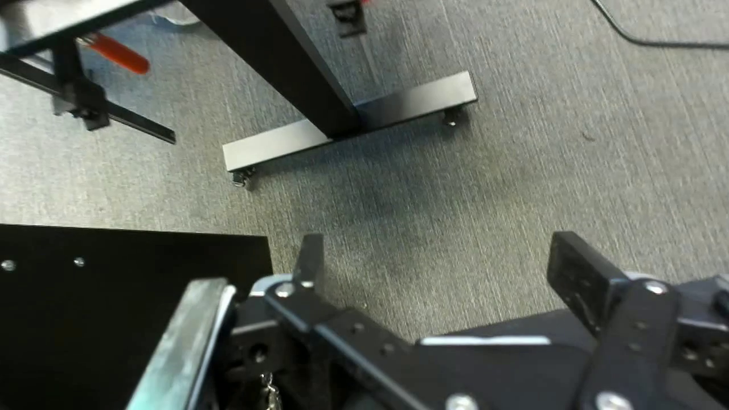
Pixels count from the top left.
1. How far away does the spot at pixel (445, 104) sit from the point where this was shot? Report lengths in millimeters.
The depth is 924 millimeters.
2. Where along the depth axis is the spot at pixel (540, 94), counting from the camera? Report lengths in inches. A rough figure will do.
37 inches from the camera.
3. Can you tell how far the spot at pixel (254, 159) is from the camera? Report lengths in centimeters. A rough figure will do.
Estimated at 101 centimeters.
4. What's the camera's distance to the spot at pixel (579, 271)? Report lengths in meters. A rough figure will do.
Its depth is about 0.13 meters.
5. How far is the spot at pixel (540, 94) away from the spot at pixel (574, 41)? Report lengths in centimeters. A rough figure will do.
approx 14 centimeters
